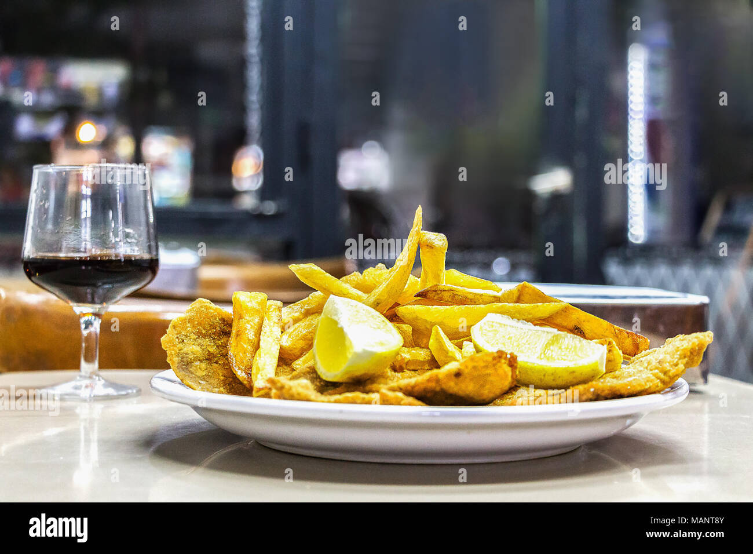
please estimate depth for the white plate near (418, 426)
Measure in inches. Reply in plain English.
It's roughly 21.1 inches from the lens.

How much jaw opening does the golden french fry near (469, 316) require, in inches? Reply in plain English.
Something like 0.6 inches.

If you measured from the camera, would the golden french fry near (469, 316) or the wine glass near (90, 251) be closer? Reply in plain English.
Pretty sure it's the golden french fry.

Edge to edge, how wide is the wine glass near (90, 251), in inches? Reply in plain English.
Somewhere near 3.3 inches.

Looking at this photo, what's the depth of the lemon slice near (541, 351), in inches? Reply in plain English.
The lemon slice near (541, 351) sits about 22.9 inches away.

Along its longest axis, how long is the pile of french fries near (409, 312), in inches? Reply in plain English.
That's around 8.0 inches.

